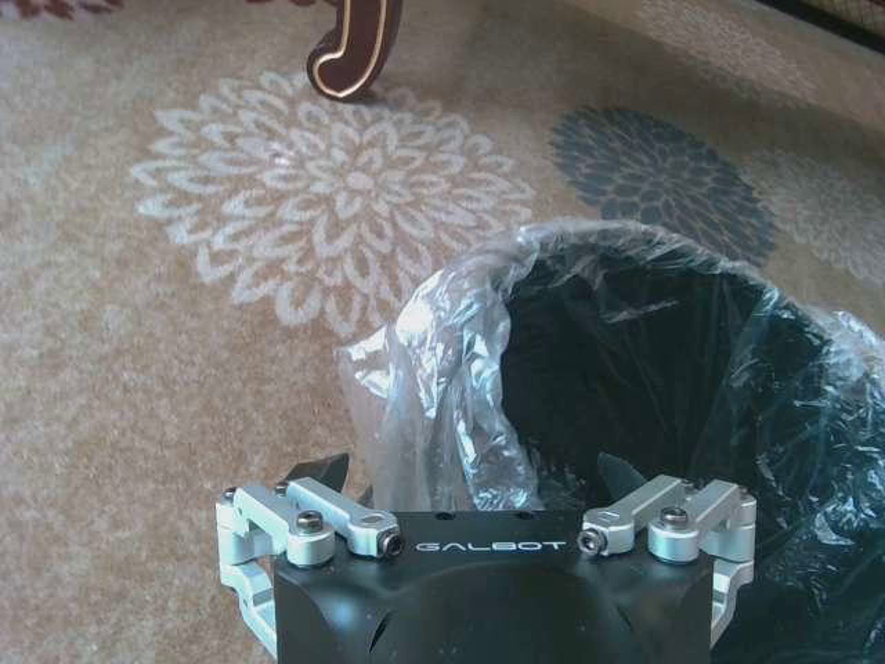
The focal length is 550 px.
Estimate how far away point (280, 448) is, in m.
0.42
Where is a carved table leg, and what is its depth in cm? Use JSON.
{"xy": [346, 61], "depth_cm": 66.5}
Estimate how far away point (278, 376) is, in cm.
45.7
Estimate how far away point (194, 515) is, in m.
0.38
